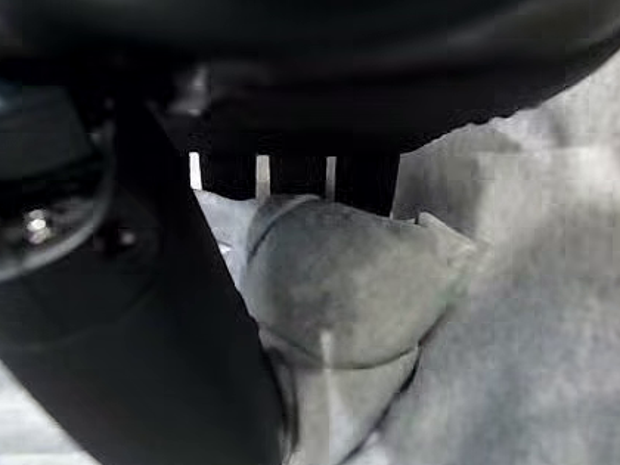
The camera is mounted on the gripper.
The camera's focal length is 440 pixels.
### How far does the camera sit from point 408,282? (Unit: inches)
4.1 in

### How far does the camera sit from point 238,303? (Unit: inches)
3.1 in

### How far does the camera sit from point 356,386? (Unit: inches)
4.0 in

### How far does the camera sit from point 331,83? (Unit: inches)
2.5 in

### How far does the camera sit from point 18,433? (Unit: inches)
3.4 in

